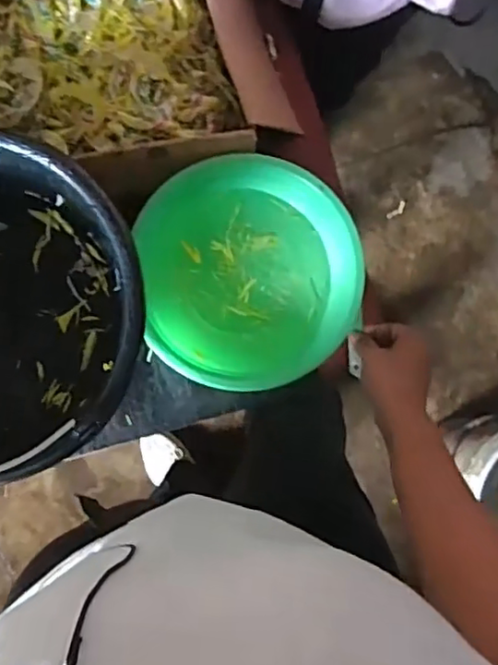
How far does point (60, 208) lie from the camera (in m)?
0.533

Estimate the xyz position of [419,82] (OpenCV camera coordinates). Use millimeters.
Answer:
(373, -560, 1397)

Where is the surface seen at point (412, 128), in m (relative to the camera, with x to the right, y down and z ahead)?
(0.357, -0.455, 1.394)

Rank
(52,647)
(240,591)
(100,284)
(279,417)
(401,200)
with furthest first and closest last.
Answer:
(401,200)
(279,417)
(100,284)
(240,591)
(52,647)

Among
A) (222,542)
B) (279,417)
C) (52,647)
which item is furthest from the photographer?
(279,417)

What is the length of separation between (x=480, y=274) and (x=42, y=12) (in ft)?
3.709

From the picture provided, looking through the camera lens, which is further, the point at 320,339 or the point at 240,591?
the point at 320,339

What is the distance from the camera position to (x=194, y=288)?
0.657m

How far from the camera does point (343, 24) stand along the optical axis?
2.187 feet

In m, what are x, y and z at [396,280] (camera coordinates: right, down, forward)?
(0.326, -0.122, 1.437)

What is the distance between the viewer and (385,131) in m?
1.395

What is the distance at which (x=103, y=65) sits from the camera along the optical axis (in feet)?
1.932

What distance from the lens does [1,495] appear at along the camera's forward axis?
131.0 centimetres

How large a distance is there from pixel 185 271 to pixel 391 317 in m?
0.882

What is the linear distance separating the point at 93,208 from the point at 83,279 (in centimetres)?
9.8

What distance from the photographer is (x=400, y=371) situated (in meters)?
0.581

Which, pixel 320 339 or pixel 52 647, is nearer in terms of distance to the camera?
pixel 52 647

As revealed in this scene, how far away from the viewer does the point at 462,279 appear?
1.421m

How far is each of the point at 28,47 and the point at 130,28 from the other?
10.4cm

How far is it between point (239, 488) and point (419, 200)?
0.826m

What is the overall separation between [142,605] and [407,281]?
125.2 cm

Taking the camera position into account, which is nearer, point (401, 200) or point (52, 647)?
point (52, 647)

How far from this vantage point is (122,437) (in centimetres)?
67.4
